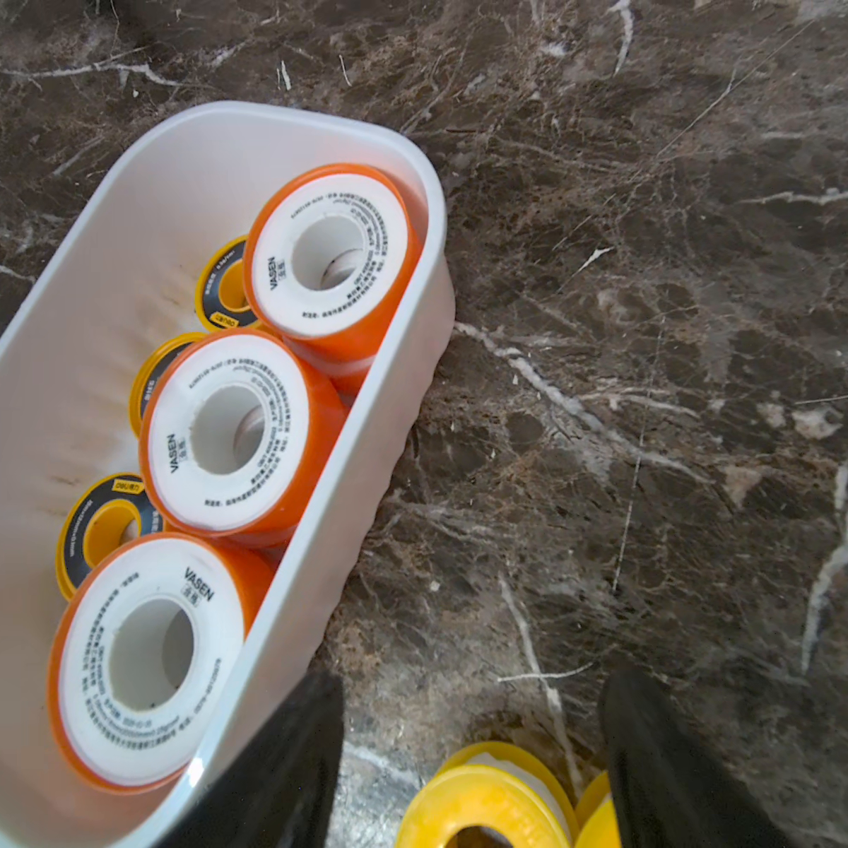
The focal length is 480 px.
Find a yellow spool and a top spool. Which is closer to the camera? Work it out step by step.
Yellow spool: pixel (470, 796), depth ≈ 14.8 cm
Top spool: pixel (334, 245), depth ≈ 19.6 cm
Depths: 14.8 < 19.6
Closer: yellow spool
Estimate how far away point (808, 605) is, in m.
0.17
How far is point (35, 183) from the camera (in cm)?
32.6
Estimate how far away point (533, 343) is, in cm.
21.6
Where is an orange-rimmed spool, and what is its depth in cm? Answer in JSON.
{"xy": [155, 622], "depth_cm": 16.3}
